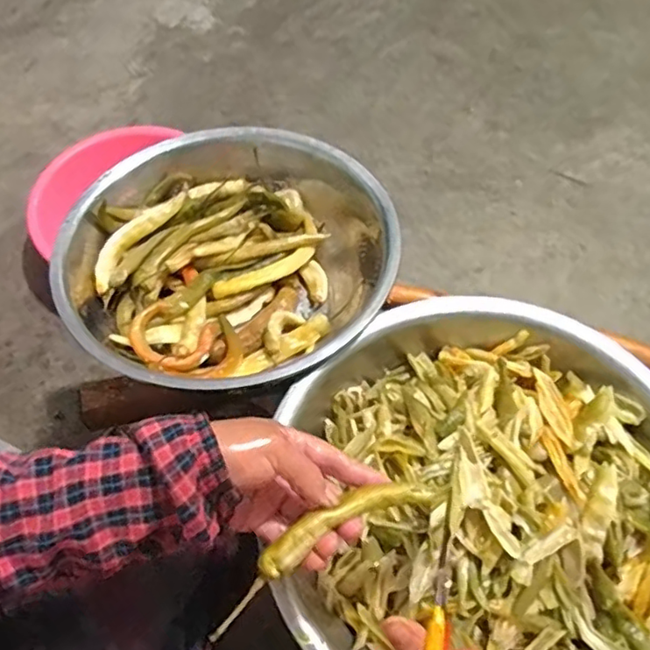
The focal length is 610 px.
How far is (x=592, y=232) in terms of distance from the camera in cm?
129.2

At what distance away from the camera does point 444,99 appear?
148.3cm

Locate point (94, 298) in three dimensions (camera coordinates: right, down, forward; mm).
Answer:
(-247, -28, 637)

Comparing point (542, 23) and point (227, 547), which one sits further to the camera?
point (542, 23)

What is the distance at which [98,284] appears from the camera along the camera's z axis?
62.8 cm

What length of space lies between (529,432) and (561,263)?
78.9cm

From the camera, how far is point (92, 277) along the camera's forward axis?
0.642m

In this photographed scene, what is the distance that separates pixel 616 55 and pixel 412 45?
0.486m

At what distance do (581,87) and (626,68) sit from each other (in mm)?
132

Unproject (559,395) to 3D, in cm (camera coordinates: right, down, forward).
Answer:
(20.1, 6.4, 55.4)

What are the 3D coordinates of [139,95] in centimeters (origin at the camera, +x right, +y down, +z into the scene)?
(-43.1, -52.7, 142.7)

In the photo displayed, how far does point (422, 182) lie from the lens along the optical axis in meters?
1.387

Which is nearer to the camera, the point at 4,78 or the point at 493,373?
the point at 493,373

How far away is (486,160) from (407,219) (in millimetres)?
238

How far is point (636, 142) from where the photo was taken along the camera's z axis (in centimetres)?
145.6

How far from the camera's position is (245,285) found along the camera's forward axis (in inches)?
26.10

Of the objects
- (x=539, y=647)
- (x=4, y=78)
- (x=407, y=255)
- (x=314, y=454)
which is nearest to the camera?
(x=314, y=454)

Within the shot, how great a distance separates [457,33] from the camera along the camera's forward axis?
166.0 cm

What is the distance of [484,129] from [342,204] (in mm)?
854

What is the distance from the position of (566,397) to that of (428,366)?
0.118 m

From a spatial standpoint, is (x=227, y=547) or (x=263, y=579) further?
(x=227, y=547)

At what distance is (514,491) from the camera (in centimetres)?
49.8

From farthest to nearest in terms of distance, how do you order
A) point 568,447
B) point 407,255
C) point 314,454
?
point 407,255
point 568,447
point 314,454
